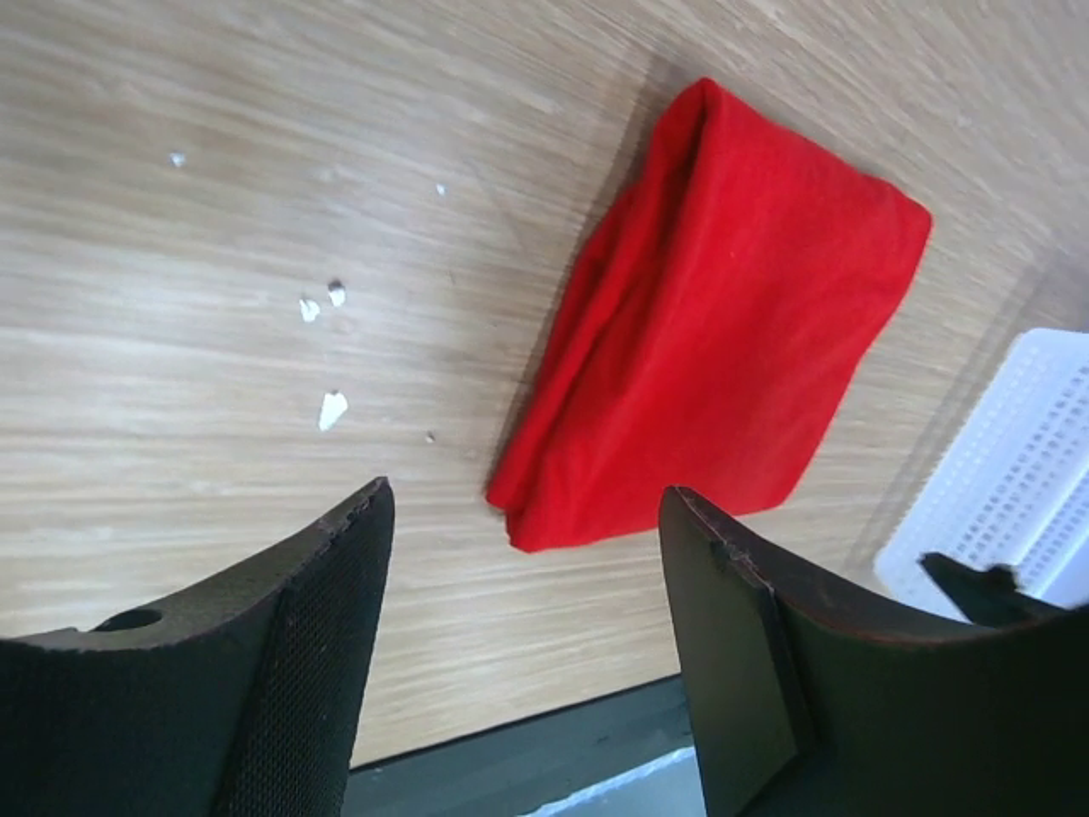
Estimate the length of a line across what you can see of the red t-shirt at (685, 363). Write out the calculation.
Actual size ~ 21.1 cm
Opposite edges: (581, 546), (813, 141)
Size in the image = sqrt((813 - 581)**2 + (546 - 141)**2) = 467 px
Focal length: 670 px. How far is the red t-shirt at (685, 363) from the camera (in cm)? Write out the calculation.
Depth = focal length * actual size / size in the image = 670 * 21.1 / 467 = 30.3 cm
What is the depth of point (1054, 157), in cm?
46.5
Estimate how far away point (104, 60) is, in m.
0.166
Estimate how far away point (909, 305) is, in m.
0.455
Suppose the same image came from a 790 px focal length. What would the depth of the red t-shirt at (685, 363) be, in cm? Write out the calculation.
Depth = focal length * actual size / size in the image = 790 * 21.1 / 467 = 35.7 cm
